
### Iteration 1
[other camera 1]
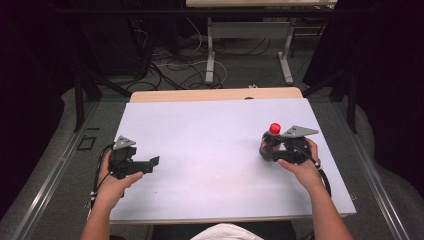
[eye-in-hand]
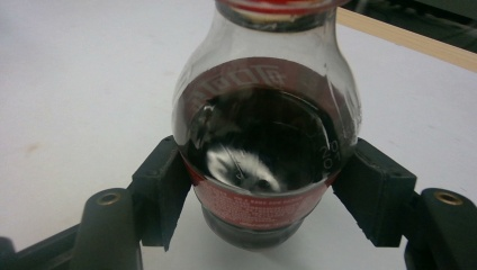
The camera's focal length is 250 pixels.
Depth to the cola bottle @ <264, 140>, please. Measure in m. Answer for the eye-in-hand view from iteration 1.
~0.071m
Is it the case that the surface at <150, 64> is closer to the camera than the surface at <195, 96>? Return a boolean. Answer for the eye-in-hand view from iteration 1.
false

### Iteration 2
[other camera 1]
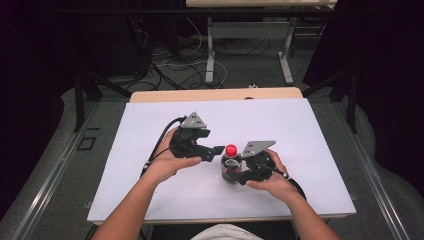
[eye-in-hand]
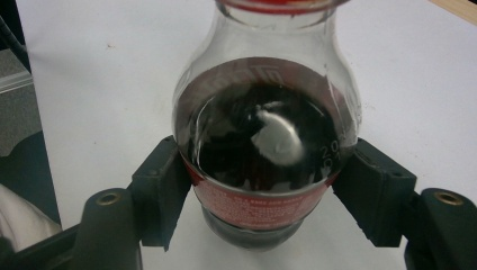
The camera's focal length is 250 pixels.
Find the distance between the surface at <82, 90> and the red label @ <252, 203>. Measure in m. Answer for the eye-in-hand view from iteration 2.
~0.243m
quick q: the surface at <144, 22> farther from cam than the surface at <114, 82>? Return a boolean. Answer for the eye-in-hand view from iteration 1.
true
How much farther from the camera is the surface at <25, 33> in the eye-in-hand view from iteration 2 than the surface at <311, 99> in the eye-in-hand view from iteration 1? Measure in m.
0.224m
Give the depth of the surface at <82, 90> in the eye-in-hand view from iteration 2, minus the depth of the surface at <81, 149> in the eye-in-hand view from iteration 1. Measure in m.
0.037m
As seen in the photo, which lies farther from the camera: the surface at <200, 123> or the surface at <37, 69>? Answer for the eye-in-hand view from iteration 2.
the surface at <37, 69>
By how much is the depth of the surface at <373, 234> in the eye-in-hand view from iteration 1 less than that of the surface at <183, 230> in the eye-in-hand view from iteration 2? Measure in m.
0.094m
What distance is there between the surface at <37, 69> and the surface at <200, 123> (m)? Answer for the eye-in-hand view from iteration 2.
~0.283m
